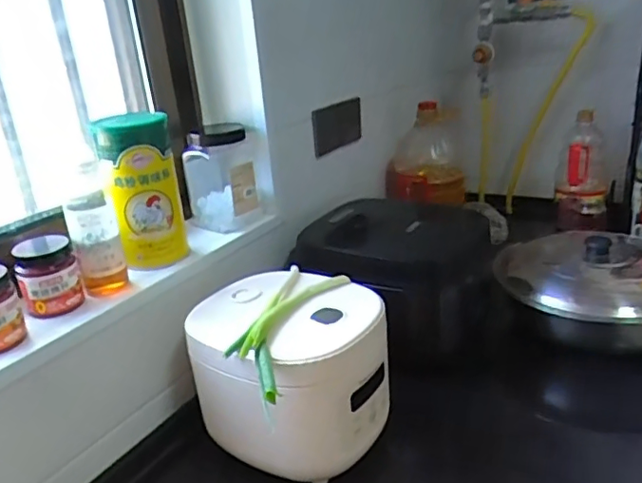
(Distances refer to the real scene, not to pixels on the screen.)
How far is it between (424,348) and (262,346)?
13.35 inches

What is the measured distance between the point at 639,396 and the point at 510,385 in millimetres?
240

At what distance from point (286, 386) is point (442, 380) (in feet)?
1.168

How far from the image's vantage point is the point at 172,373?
81.6cm

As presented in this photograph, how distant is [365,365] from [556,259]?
1.631 feet

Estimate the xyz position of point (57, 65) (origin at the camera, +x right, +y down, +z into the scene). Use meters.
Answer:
(-0.420, -0.281, 0.915)

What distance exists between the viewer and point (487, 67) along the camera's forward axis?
146.7cm

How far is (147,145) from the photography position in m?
0.775

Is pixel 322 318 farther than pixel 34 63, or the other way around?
pixel 34 63

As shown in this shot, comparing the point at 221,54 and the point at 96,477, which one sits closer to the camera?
the point at 96,477

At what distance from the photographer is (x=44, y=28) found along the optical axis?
0.902 metres

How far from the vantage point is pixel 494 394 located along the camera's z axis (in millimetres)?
910

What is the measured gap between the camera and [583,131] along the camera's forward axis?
1.397 meters

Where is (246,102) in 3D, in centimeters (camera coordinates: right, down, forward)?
(-12.2, -22.7, 93.7)

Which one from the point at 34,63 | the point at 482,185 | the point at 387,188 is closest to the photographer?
the point at 34,63

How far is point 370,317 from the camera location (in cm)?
68.7

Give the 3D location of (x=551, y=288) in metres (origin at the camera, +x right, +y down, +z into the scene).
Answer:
(0.348, 0.071, 0.867)

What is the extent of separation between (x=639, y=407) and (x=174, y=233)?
816 millimetres

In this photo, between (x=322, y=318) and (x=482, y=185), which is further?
(x=482, y=185)

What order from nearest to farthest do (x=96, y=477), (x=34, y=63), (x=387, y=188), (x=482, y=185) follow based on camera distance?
(x=96, y=477)
(x=34, y=63)
(x=387, y=188)
(x=482, y=185)

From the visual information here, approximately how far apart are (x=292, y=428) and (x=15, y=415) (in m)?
0.310

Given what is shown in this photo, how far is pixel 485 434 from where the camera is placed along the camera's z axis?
92.4 cm

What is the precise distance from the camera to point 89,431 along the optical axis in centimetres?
73.6
